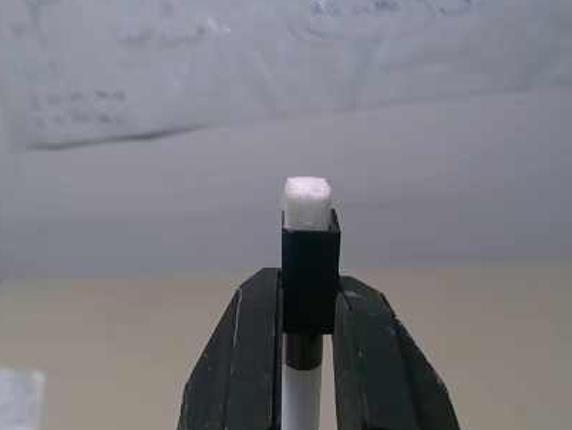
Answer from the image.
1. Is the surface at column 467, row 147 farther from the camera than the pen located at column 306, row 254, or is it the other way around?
Farther: the surface at column 467, row 147
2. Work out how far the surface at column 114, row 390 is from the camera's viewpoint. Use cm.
Around 64.2 cm.
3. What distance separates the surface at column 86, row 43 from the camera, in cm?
131.1 cm.
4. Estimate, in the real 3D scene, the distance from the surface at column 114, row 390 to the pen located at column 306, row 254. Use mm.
Best guess: 599 mm.
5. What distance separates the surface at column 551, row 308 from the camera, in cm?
Estimated at 76.3 cm.
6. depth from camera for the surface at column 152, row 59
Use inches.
I'd estimate 51.1 in.
